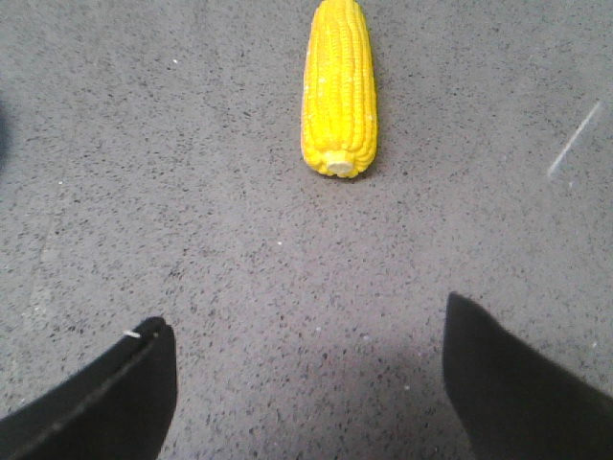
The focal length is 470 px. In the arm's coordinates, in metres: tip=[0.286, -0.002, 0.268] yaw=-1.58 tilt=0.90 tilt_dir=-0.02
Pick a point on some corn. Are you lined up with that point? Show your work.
Corn: at (339, 96)
Where the gripper would land if lowered straight down: (315, 431)
Offset right in the picture ~ 0.022 m
Offset up in the picture ~ 0.193 m
Picture right, in the arm's axes = (cos(yaw), sin(yaw)) = (cos(-1.58), sin(-1.58)) = (-0.009, -1.000)
Picture up, in the arm's axes = (-sin(yaw), cos(yaw)) = (1.000, -0.009)
Move = offset right * picture right + offset up * picture up = 0.022 * (-0.009, -1.000) + 0.193 * (1.000, -0.009) = (0.193, -0.024) m
Goal = tip + move = (0.286, -0.002) + (0.193, -0.024) = (0.479, -0.026) m
Distance to move = sqrt(0.193**2 + (-0.024)**2) = 0.194 m
Lined up (within 0.02 m)? 0.194 >= 0.02, so no
